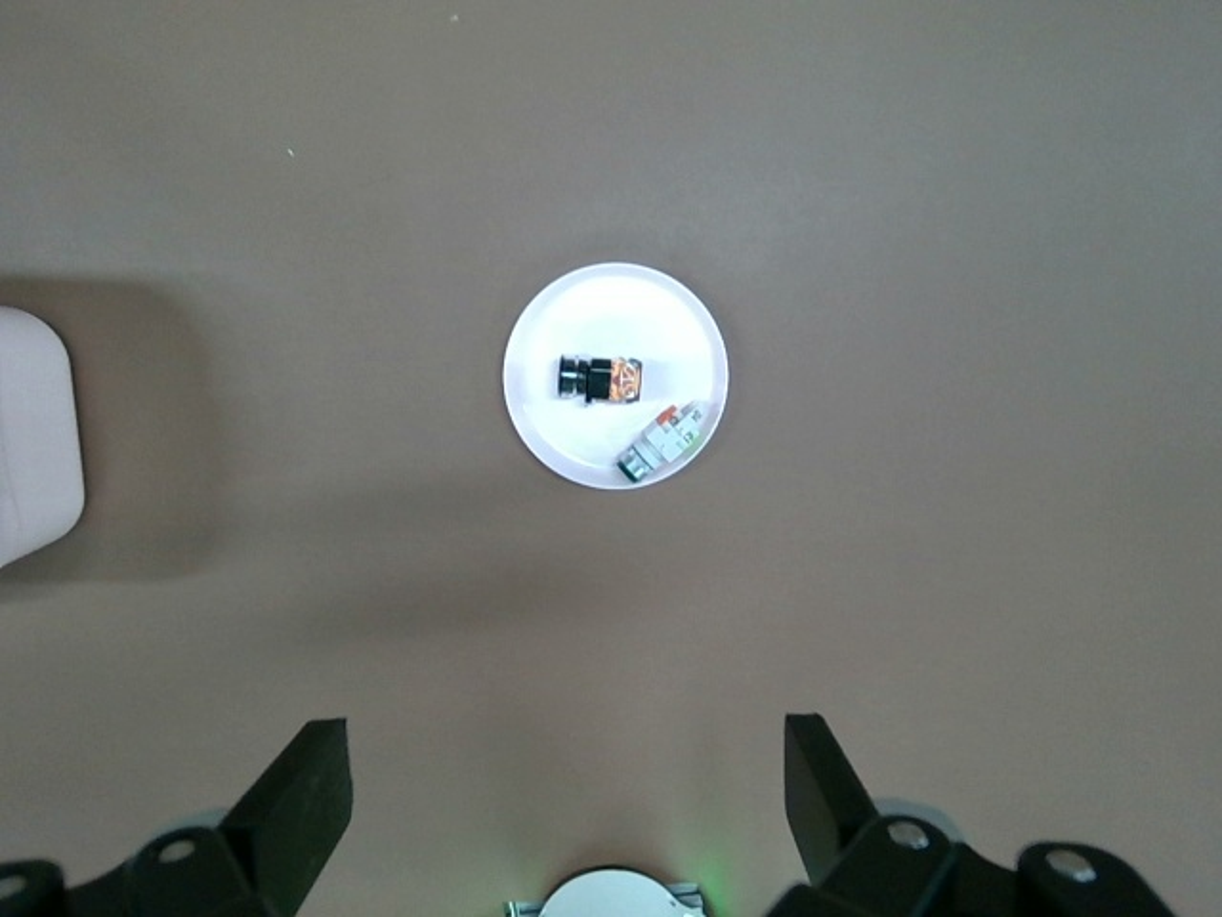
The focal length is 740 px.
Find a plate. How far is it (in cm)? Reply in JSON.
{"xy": [604, 310], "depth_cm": 60.9}
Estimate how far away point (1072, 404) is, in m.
0.630
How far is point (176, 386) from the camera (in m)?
0.616
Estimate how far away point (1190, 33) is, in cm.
58.0
